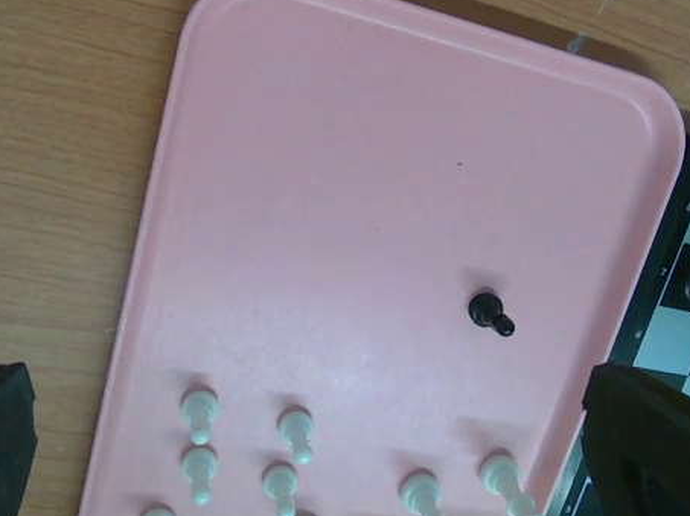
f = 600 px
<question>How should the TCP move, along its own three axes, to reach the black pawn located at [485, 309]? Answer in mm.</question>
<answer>right: 79 mm, down: 91 mm and forward: 148 mm</answer>
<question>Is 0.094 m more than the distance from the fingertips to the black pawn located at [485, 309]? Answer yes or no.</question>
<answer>no</answer>
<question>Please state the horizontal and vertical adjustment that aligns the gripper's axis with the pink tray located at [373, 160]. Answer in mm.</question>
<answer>right: 27 mm and down: 23 mm</answer>
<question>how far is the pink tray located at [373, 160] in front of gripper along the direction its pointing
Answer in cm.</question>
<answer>approx. 15.8 cm</answer>
